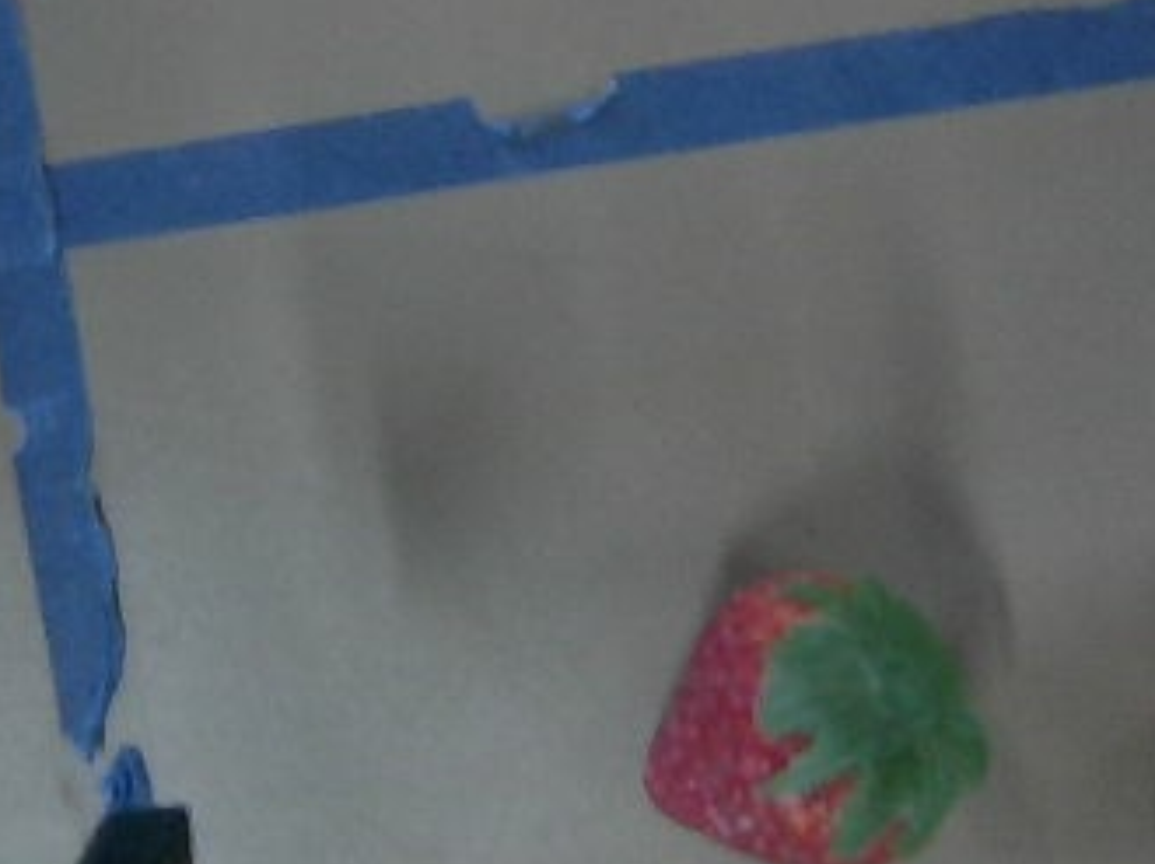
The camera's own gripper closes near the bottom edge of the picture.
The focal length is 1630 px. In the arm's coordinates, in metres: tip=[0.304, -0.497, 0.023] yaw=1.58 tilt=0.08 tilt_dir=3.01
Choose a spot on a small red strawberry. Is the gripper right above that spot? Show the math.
Small red strawberry: at (817, 746)
Where the gripper would land: (667, 784)
Error right in the picture ~ 0.015 m
Error up in the picture ~ 0.008 m
Picture right, in the arm's axes = (cos(yaw), sin(yaw)) = (cos(1.58), sin(1.58)) = (-0.009, 1.000)
Picture up, in the arm's axes = (-sin(yaw), cos(yaw)) = (-1.000, -0.009)
Move = error right * picture right + error up * picture up = 0.015 * (-0.009, 1.000) + 0.008 * (-1.000, -0.009) = (-0.008, 0.015) m
New position = tip + move = (0.304, -0.497) + (-0.008, 0.015) = (0.296, -0.482) m
Distance to move = sqrt((-0.008)**2 + 0.015**2) = 0.017 m
Lined up (within 0.02 m)? 0.017 < 0.02, so yes
